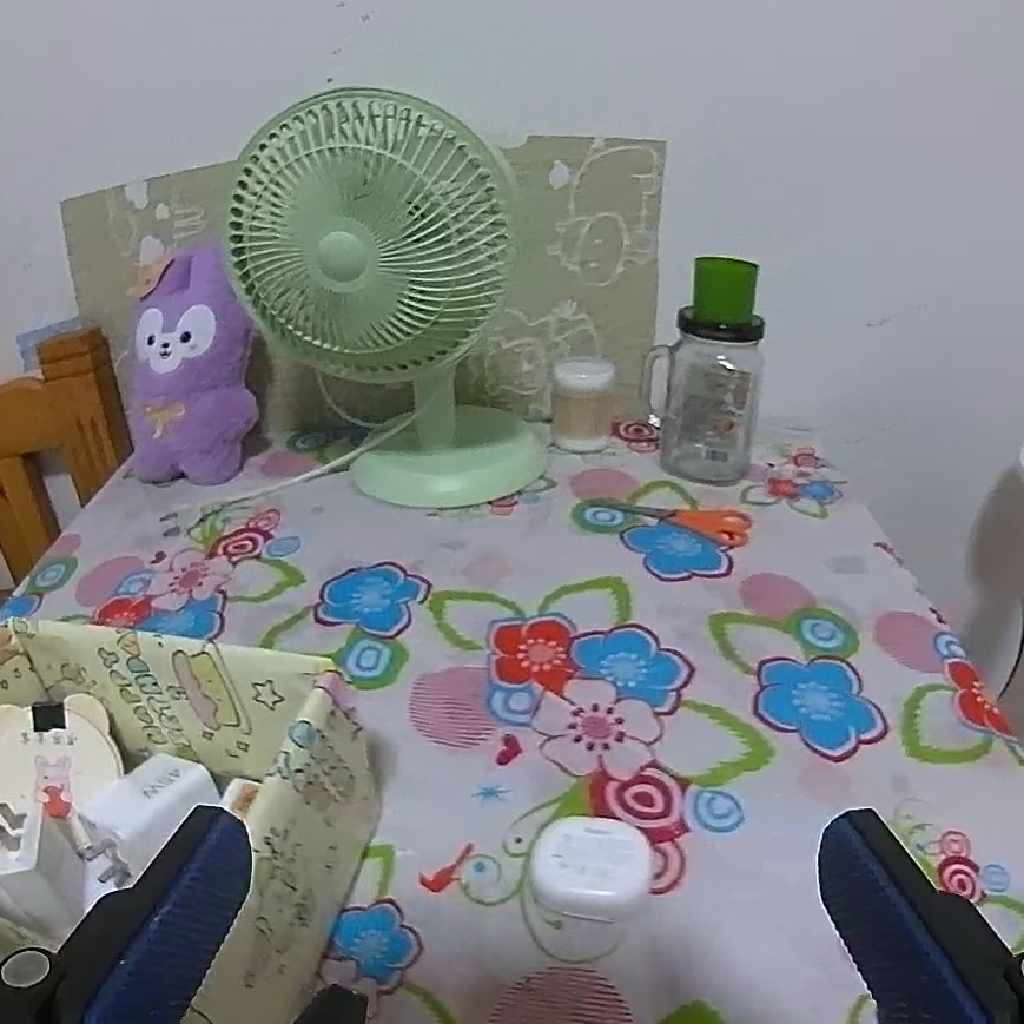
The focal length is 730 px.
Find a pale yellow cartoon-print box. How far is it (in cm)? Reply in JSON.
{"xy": [292, 808], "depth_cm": 23.4}
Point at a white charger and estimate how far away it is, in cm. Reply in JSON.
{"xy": [151, 791], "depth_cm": 28.6}
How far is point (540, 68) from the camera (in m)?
0.503
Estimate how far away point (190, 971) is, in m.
0.084
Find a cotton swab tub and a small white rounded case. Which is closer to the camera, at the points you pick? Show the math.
Cotton swab tub: at (583, 402), depth ≈ 62.2 cm
Small white rounded case: at (587, 867), depth ≈ 28.9 cm
Comparison: 28.9 < 62.2
Closer to the camera: small white rounded case
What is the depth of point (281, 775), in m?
0.232
